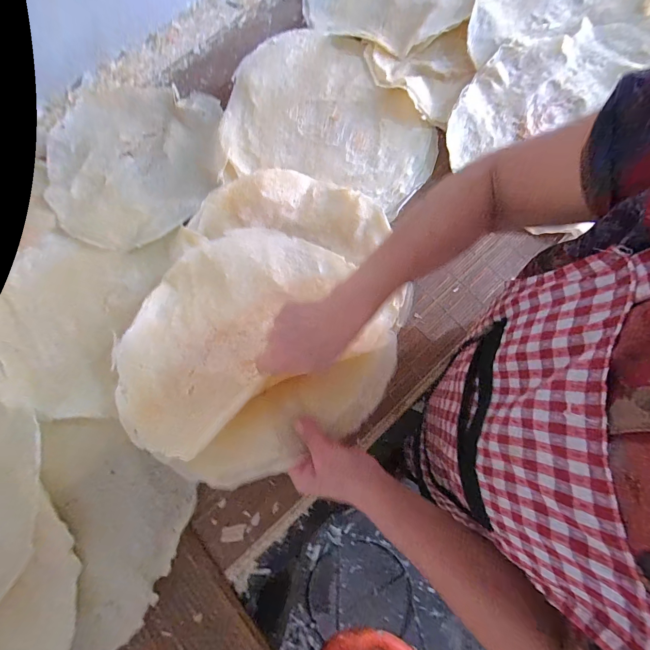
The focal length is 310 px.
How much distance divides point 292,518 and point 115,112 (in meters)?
0.75

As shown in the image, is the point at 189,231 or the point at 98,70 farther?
the point at 98,70

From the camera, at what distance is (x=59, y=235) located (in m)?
0.54

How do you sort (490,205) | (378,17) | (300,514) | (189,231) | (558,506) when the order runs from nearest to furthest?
(558,506)
(490,205)
(300,514)
(189,231)
(378,17)

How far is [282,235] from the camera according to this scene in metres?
0.50

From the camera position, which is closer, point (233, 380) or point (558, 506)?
point (558, 506)

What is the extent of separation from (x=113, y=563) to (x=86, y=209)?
54.4 cm

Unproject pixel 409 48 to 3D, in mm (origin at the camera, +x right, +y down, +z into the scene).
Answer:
(158, -518, 589)

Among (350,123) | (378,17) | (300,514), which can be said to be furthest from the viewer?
(378,17)

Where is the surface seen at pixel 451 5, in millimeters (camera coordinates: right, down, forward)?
(248, -627, 615)

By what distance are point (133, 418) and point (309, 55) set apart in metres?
0.68

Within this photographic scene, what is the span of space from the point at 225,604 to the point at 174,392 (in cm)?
26.0

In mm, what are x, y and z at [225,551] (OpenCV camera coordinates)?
(-124, 284, 393)

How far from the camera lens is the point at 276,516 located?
408mm

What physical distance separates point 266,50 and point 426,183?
15.15 inches

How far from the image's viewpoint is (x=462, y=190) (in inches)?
11.90

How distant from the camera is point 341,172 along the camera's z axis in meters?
0.55

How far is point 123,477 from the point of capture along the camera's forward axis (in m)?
0.41

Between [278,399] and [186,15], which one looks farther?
[186,15]

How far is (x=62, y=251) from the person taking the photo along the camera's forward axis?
523 millimetres

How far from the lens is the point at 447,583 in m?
0.28

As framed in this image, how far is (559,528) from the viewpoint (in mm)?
199

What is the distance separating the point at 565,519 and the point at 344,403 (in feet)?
0.69
